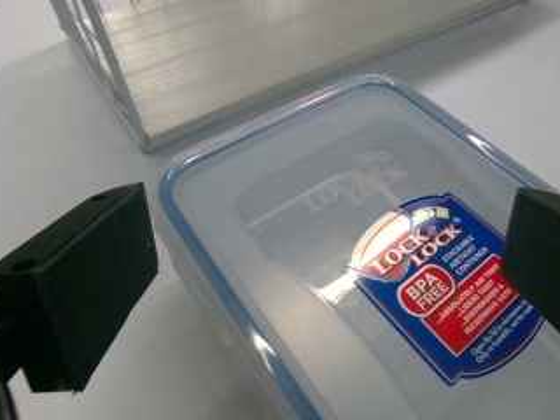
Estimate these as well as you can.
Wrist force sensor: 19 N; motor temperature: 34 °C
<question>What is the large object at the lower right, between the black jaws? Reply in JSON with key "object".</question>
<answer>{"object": "clear plastic container"}</answer>
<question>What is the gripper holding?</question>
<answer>Nothing yet</answer>
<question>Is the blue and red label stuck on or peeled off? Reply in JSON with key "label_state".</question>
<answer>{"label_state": "stuck on"}</answer>
<question>Okay, the lid at (343, 289) versus pixel (349, 128): which one's closer to the camera?</question>
<answer>the lid at (343, 289)</answer>
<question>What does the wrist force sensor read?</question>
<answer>19 N</answer>
